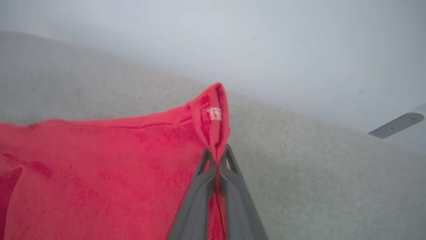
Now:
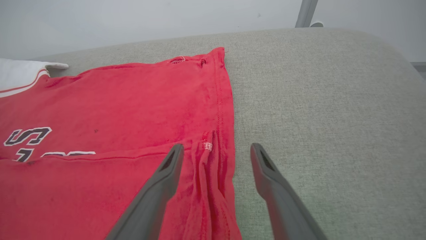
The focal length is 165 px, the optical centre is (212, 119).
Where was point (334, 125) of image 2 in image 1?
out of view
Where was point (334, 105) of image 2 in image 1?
out of view
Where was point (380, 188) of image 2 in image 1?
out of view
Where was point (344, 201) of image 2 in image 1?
out of view
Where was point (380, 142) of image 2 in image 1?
out of view
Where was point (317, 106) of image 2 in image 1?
out of view
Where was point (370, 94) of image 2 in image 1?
out of view
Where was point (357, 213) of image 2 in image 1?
out of view
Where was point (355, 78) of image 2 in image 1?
out of view
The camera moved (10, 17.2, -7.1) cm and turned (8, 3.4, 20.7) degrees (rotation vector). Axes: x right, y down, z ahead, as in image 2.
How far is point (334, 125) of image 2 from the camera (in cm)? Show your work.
In image 1: out of view, so can't triangulate
Estimated depth ≈ 17.8 cm
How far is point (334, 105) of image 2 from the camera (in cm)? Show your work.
In image 1: out of view, so can't triangulate
Estimated depth ≈ 19.2 cm
